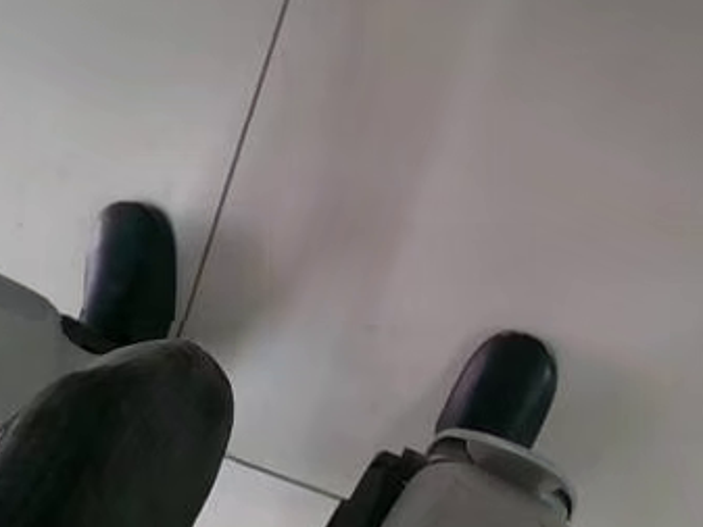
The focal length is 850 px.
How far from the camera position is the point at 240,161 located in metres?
0.65

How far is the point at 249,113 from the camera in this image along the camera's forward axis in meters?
0.65

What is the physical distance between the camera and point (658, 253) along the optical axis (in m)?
0.59

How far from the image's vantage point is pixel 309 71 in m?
0.64

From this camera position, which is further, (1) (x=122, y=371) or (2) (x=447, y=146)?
(2) (x=447, y=146)

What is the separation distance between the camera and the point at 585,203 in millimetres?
600

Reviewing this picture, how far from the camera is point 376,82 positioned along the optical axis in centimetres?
62.7

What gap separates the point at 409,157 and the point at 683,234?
0.20 metres

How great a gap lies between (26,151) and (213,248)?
173mm

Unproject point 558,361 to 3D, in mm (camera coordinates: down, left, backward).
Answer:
(71, -151, -606)

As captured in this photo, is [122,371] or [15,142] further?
[15,142]

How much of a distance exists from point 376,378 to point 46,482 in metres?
0.57

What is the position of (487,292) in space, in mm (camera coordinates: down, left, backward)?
(21, -100, -614)

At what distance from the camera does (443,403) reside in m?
0.62

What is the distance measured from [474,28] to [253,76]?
0.557ft

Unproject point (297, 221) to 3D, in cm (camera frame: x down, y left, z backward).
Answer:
(-3.2, 4.0, -64.1)

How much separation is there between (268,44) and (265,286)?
18.3 cm

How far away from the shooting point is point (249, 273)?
2.127ft

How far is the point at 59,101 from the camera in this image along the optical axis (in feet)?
2.23

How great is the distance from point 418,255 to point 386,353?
0.252 ft

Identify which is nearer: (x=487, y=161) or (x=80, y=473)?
(x=80, y=473)
